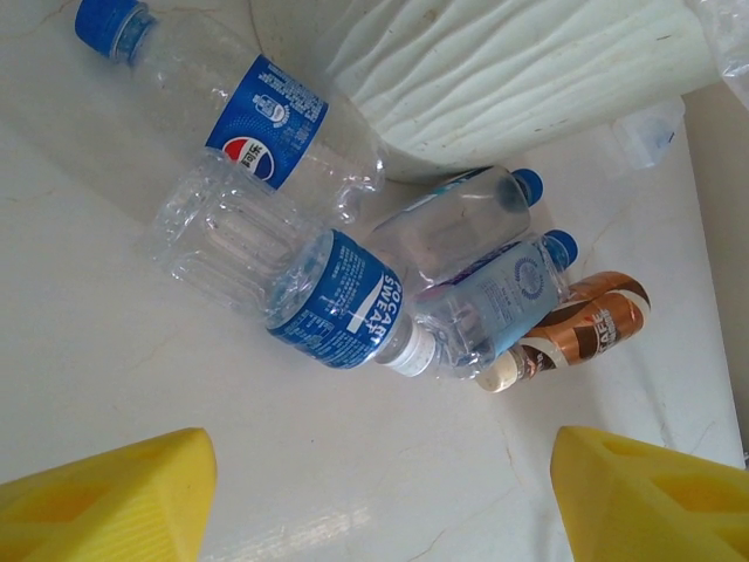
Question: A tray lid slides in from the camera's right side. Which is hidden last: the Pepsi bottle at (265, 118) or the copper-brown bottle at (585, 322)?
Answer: the Pepsi bottle

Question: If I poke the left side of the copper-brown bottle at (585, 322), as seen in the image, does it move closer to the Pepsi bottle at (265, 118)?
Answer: no

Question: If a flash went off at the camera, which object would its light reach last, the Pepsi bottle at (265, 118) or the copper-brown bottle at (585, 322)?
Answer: the copper-brown bottle

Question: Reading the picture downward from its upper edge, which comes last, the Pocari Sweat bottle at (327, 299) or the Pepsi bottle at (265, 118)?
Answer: the Pocari Sweat bottle

